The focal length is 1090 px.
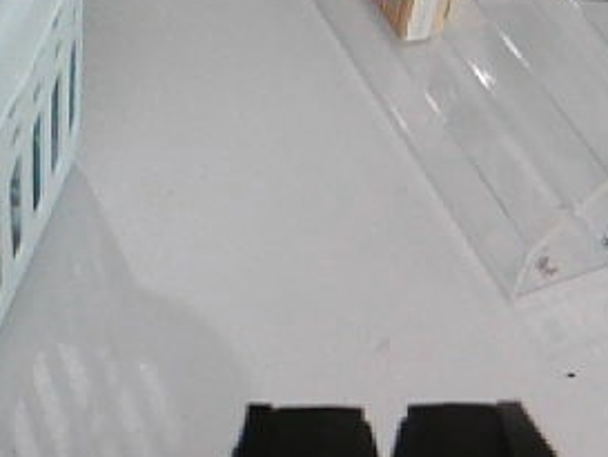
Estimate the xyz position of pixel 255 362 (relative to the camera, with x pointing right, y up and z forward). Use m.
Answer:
(-0.017, -0.048, 0.398)

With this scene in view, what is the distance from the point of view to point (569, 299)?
0.43m

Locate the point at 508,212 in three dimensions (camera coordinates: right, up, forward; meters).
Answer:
(0.085, 0.006, 0.451)

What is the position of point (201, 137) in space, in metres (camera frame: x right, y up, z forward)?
(-0.043, 0.038, 0.460)

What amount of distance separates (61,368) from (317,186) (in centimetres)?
12.7

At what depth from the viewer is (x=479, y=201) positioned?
454 mm

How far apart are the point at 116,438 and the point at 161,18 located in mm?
208

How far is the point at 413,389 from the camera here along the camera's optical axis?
1.302 feet

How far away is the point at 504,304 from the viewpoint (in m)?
0.42

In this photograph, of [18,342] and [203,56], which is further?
[203,56]

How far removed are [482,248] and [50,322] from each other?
16.9 cm

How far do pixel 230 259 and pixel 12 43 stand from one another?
0.20 m

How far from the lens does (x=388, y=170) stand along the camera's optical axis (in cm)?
45.9

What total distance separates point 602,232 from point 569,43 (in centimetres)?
11.5

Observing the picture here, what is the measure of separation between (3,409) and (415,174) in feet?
0.61

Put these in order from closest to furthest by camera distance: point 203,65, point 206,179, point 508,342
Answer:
point 508,342 < point 206,179 < point 203,65

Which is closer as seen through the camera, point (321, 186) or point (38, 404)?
point (38, 404)

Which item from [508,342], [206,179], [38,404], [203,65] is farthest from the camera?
[203,65]

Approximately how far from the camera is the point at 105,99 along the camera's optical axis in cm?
46.7

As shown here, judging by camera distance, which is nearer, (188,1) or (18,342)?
(18,342)

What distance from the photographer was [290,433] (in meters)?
0.11

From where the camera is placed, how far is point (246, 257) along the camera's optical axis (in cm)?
42.6

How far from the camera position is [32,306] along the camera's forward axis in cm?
40.3
